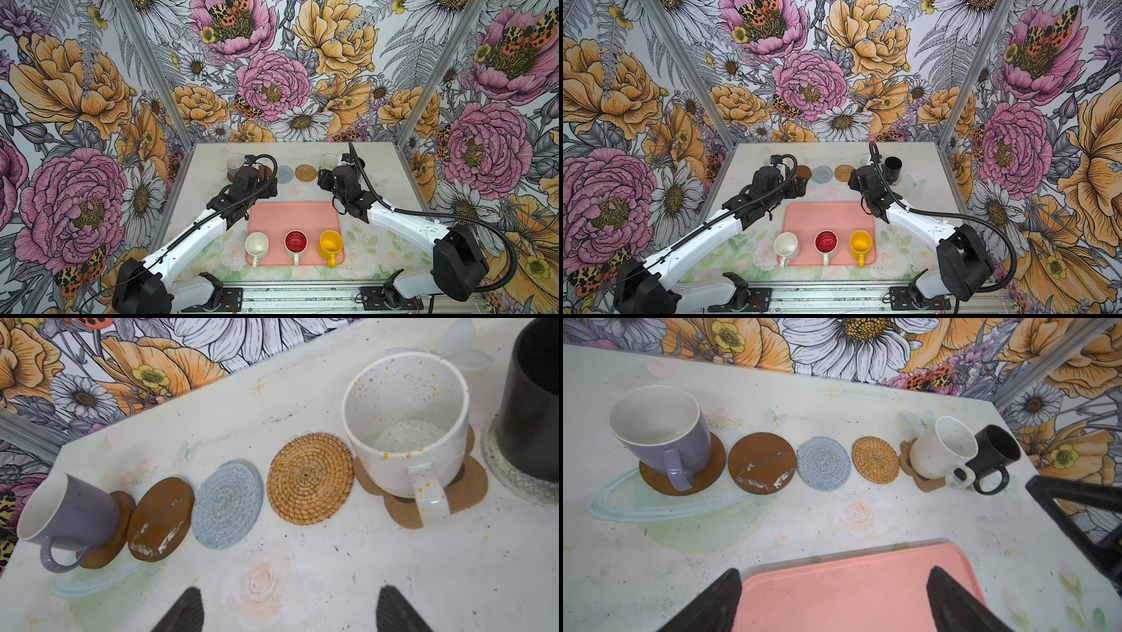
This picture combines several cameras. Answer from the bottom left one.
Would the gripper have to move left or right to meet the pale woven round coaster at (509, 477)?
right

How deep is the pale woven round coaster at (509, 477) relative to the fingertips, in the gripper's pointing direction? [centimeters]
14.1

